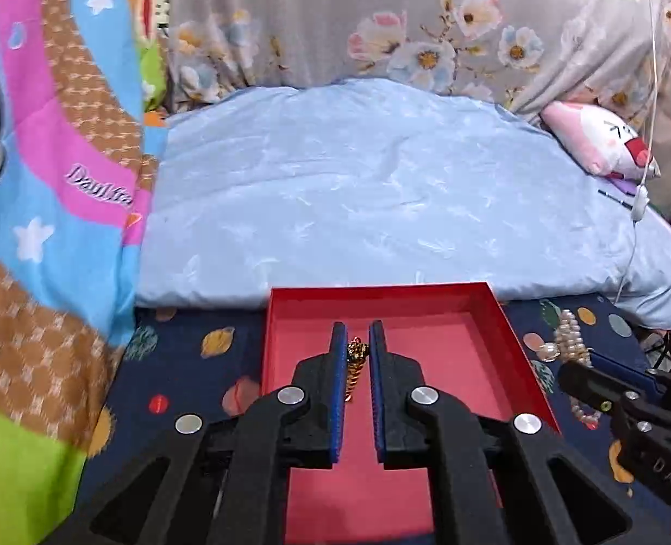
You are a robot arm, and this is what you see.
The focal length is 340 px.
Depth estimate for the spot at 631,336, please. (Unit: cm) Approx. 34.7 cm.
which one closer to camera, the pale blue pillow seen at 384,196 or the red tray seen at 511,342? The red tray.
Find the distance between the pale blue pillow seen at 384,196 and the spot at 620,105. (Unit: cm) Approx. 112.5 cm.
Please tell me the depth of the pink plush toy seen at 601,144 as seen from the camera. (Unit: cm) Approx. 70.5 cm.
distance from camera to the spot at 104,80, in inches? Approx. 15.9 in.
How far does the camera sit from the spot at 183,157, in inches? Approx. 22.5 in.
